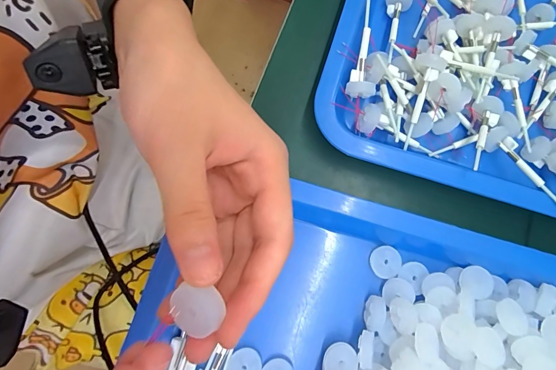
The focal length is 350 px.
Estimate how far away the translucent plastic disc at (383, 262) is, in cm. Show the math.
Edge pixels: (386, 245), (386, 280)
Actual span ≈ 2.4 cm
Apparent span = 280 − 245 = 35 px
Distance from the camera = focal length × actual span ÷ apparent span = 350 × 2.4 ÷ 35 = 24.0 cm
